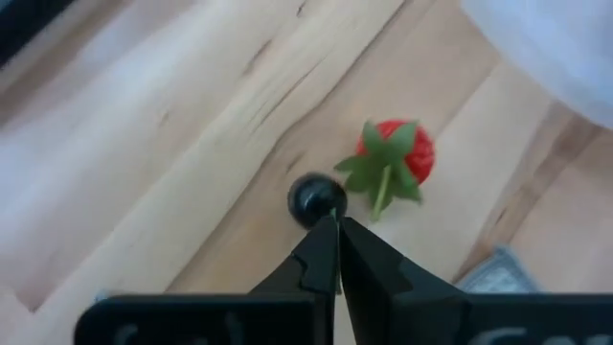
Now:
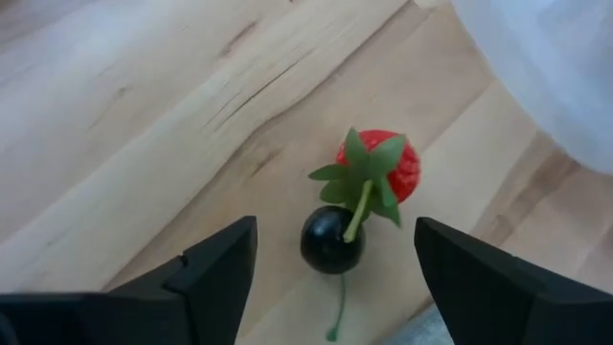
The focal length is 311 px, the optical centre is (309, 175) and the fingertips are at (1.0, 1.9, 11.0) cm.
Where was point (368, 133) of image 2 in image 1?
[382, 125]
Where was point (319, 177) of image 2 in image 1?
[343, 168]
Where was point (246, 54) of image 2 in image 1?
[267, 68]
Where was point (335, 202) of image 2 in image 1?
[359, 190]
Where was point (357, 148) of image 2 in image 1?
[374, 139]
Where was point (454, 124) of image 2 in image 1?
[466, 105]
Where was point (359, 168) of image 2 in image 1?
[377, 156]
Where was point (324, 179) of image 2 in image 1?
[347, 170]
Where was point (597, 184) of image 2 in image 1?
out of view
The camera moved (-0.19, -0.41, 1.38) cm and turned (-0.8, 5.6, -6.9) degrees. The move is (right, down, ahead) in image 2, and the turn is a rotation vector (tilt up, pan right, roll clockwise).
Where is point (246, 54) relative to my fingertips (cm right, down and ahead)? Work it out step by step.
Same point in image 1: (267, 68)
Lens distortion: small
Corrected for the turn = (267, 68) rotated by (0.8, -5.6, 6.9) degrees = (249, 55)
Parallax in x = 249 - 246 = 3 px, too small to triangulate
Depth by eye ~ 14.0 cm
Right of the camera = (x - centre x) * depth / focal length = (246 - 309) * 14.0 / 311 = -2.8 cm
Down from the camera = (y - centre y) * depth / focal length = (54 - 175) * 14.0 / 311 = -5.4 cm
From the fingertips = (right, down, depth) - fingertips = (-2.8, -5.4, 14.0) - (1.0, 1.9, 11.0) = (-3.8, -7.3, 3.0) cm
Between the fingers? no
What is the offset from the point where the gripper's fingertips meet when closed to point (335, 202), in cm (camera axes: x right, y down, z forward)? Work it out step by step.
Same point in image 1: (359, 190)
Lens distortion: small
Corrected for the turn = (359, 190) rotated by (0.8, -5.6, 6.9) degrees = (326, 190)
Parallax in y = 190 - 202 = -12 px
Pixels from centre = 190 - 175 = 15 px
Depth = (focal length * move down - pixels from centre * move ahead) / parallax = (311 * (-0.41) - 15 * 1.38) / (-12) = (-127.51 - 20.7) / (-12) = -148.21 / (-12) = 12.4 cm
Right of the camera = (x - centre x) * depth / focal length = (335 - 309) * 12.4 / 311 = 1.0 cm
Down from the camera = (y - centre y) * depth / focal length = (202 - 175) * 12.4 / 311 = 1.1 cm
From the fingertips = (right, down, depth) - fingertips = (1.0, 1.1, 12.4) - (1.0, 1.9, 11.0) = (0.0, -0.8, 1.4) cm
Between the fingers? no
